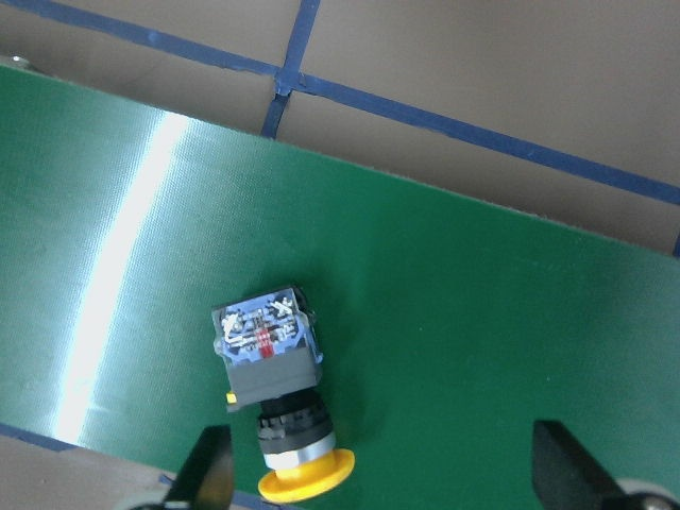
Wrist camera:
### The yellow button at (279, 394) from point (387, 90), distance? Roughly is fine. Reply in plain English.
Estimated: 18 cm.

### Of point (123, 145) and point (14, 439), is the latter farther from the camera? Write 1 for yes and 0 for no.
1

### Is the camera more than 10 cm away from the yellow button at (279, 394)? Write 1 for yes and 0 for no.
1

### What's the distance to the green belt at (478, 319) from the camera position? Roughly is fine. Reply in plain English.
Roughly 21 cm.

### Which one is farther, camera-wise: point (431, 470) or point (652, 140)? Reply in plain English.
Point (652, 140) is further.

